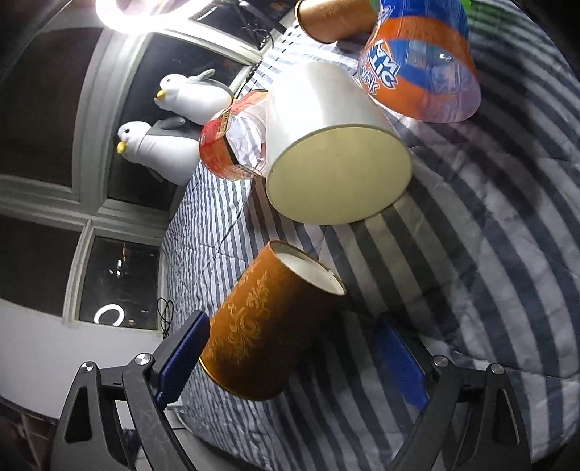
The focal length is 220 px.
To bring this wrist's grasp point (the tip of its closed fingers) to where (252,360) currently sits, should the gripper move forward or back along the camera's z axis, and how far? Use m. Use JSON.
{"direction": "back", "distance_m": 0.019}

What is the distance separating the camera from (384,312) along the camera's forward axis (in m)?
0.11

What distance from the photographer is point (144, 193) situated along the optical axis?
2.383 feet

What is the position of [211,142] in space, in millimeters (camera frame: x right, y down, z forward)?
(-73, -99, 178)

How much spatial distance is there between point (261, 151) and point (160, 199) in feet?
2.71

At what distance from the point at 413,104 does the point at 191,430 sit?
0.68m

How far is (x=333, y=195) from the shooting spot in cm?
11.0

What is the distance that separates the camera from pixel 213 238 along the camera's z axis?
34.2 centimetres

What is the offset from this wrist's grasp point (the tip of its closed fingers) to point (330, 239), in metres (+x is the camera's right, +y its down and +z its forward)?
(0.026, -0.044, 0.024)

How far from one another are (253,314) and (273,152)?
3.14 inches

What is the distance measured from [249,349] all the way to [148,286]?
821mm

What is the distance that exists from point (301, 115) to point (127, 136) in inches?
23.55

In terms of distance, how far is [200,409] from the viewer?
32.2 cm

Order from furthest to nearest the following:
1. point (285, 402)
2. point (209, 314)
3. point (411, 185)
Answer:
1. point (209, 314)
2. point (285, 402)
3. point (411, 185)

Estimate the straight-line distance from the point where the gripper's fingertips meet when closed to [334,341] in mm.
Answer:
36

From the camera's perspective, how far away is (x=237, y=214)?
0.29 meters

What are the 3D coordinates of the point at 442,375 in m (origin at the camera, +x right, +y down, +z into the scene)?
(0.054, 0.045, 0.057)

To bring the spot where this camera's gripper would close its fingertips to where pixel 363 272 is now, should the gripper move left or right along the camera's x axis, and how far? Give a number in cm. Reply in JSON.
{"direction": "right", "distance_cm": 4.2}

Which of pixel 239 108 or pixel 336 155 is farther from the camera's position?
pixel 239 108

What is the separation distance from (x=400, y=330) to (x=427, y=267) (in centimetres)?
3.6

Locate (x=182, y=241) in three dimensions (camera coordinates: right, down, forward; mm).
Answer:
(-279, -25, 526)

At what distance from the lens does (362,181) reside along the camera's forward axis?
10.1 cm

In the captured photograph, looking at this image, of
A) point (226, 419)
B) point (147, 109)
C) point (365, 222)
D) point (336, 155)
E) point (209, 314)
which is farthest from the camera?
point (147, 109)

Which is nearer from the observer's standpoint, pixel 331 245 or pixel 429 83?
pixel 429 83

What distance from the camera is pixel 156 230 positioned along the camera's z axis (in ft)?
2.65

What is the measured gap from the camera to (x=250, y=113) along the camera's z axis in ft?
0.48

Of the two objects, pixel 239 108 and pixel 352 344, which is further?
pixel 239 108
